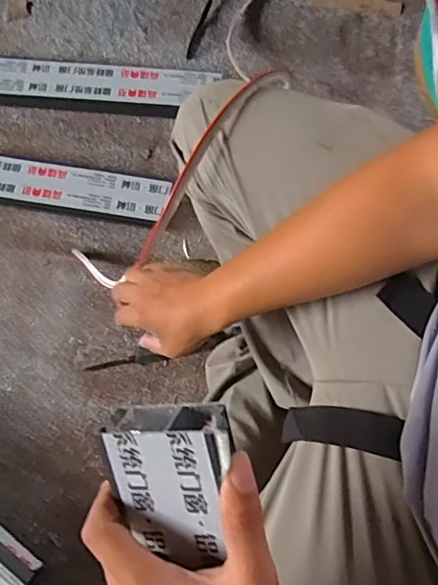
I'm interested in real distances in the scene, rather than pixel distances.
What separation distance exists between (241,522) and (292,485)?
18.2 centimetres

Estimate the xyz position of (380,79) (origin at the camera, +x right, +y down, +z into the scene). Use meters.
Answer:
(0.275, -0.363, 0.865)

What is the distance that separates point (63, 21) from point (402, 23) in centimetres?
59.0

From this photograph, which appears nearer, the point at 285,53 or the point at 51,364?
the point at 51,364

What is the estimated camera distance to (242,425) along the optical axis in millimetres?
601

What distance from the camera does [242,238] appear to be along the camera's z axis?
0.57 m

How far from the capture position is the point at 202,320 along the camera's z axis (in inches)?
20.09

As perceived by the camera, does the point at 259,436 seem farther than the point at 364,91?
No

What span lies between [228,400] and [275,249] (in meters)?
0.26

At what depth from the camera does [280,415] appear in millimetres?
615

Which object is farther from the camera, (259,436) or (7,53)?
(7,53)

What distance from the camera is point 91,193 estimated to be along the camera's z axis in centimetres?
77.0

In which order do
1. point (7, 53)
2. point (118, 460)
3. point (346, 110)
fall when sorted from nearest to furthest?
1. point (118, 460)
2. point (346, 110)
3. point (7, 53)

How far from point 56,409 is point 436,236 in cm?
57.9

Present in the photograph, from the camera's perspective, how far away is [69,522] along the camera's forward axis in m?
0.71

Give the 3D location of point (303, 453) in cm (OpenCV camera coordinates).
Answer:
(7.3, 14.0, 46.1)

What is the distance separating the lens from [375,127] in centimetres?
49.4

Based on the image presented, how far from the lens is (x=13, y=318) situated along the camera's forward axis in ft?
2.50

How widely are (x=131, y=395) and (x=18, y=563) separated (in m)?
0.24

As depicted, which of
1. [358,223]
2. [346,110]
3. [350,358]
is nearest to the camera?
[358,223]

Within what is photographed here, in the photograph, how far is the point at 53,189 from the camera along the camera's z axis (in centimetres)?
77.0

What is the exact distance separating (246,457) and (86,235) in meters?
0.57

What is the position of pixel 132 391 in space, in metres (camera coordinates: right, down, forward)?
(-0.125, 0.142, 0.750)
